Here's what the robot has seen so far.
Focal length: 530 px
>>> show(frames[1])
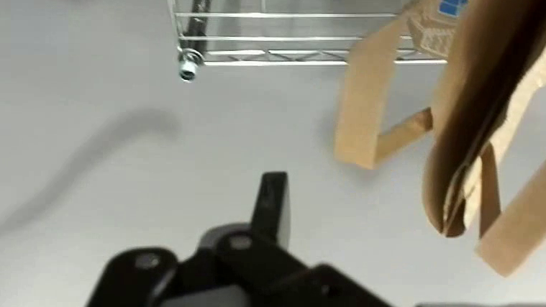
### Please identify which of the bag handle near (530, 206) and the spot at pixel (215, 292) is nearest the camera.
the spot at pixel (215, 292)

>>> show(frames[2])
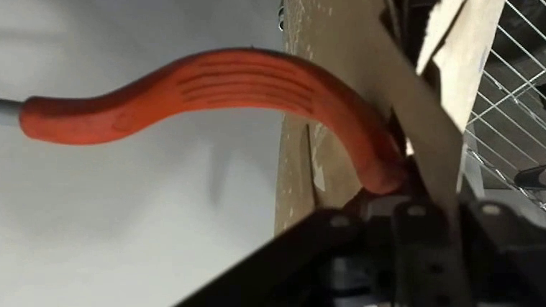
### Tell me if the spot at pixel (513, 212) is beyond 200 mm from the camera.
no

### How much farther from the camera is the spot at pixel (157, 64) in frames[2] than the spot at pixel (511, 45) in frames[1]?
453 mm

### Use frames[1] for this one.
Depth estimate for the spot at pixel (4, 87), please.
707 mm

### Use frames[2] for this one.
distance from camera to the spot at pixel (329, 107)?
181 mm

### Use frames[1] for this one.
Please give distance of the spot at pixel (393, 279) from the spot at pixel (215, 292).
504 mm

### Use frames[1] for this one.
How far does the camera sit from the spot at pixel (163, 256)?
113 mm

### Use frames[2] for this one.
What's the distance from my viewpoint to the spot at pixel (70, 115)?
196 mm

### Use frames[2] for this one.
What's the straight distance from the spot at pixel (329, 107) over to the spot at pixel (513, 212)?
76 mm

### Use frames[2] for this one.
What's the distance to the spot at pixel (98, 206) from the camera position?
537 mm

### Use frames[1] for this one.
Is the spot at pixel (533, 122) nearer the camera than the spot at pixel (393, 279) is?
no

